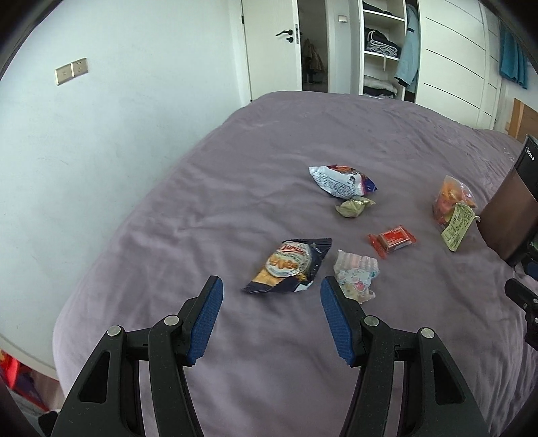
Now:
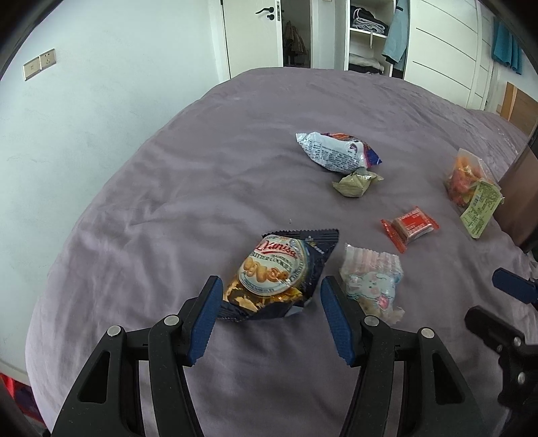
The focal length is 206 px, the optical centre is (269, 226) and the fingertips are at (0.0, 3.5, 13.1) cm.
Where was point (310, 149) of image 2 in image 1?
[319, 179]
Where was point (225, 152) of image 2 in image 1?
[253, 177]
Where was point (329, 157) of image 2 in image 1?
[333, 186]
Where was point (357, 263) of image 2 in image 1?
[346, 262]
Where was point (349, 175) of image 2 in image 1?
[348, 201]
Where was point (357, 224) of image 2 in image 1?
[351, 237]
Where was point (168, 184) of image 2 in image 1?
[207, 199]
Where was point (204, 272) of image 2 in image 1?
[241, 265]
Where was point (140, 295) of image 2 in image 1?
[191, 280]
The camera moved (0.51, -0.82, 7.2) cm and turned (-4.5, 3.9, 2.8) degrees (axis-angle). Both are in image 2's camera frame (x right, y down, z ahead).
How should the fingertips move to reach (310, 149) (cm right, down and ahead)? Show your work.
Same point in image 1: (319, 179)
Lens distortion: too large to triangulate
Depth ≈ 21.8 cm
Right of the camera ≈ 4.6 cm
Down from the camera ≈ -8.7 cm
From the fingertips = (right, down, depth) - fingertips = (4.6, -8.7, 21.8) - (0.0, 3.5, 13.1) = (4.6, -12.2, 8.7) cm
Between the fingers? no
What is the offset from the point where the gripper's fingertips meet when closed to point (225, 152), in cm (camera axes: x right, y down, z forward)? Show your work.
Same point in image 1: (253, 177)
Lens distortion: too large to triangulate
Depth ≈ 24.9 cm
Right of the camera ≈ -5.7 cm
Down from the camera ≈ -9.6 cm
From the fingertips = (right, down, depth) - fingertips = (-5.7, -9.6, 24.9) - (0.0, 3.5, 13.1) = (-5.7, -13.1, 11.8) cm
Between the fingers? no
